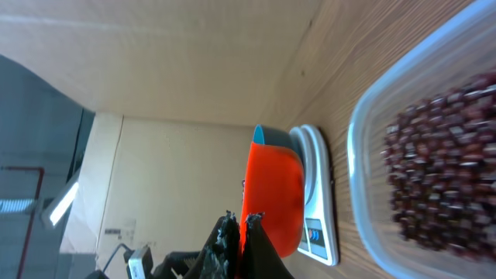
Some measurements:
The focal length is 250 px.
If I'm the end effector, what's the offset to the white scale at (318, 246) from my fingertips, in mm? 107 mm right, 233 mm down, 203 mm forward.
